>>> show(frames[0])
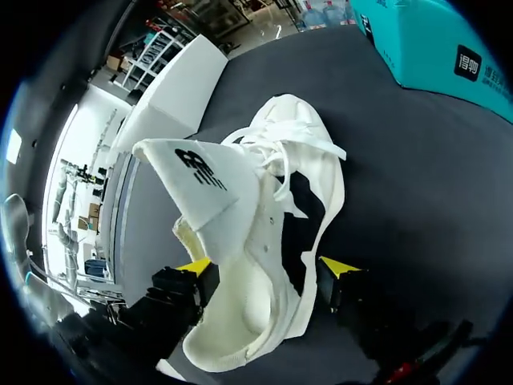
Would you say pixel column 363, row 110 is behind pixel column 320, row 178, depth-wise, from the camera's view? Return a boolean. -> True
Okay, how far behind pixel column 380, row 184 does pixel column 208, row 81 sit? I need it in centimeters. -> 19.4cm
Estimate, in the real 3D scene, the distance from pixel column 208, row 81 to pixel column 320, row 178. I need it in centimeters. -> 40.5cm
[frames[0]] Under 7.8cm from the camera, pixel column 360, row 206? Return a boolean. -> False
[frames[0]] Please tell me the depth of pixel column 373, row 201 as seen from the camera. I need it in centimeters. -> 14.8cm
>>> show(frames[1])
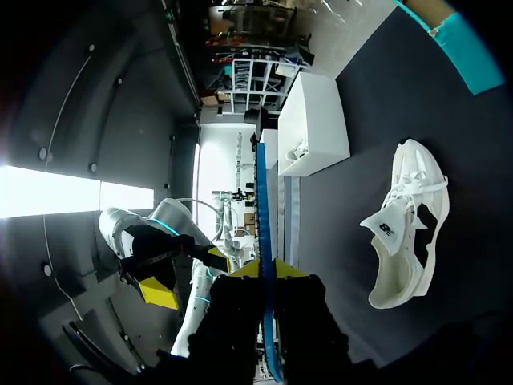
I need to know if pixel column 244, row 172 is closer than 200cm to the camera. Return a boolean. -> False
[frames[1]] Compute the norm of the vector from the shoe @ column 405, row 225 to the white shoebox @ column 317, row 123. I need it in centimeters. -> 36.2cm
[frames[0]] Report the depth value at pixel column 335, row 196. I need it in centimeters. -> 15.3cm
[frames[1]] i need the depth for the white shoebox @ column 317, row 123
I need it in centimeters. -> 43.2cm
